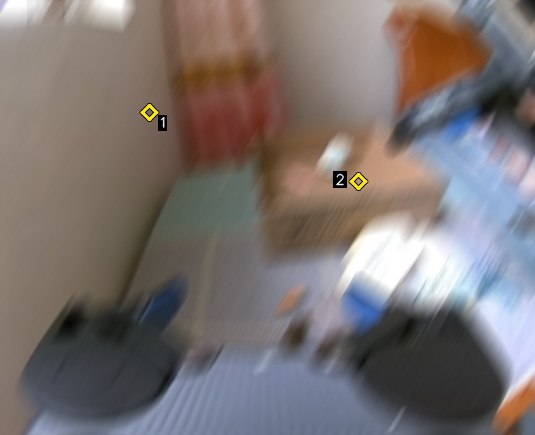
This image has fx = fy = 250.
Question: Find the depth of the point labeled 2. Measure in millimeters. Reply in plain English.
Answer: Looks like 399mm.

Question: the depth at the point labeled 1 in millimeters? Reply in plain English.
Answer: Somewhere near 445mm.

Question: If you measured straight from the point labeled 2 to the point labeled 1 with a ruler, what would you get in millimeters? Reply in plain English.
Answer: My estimate is 434mm.

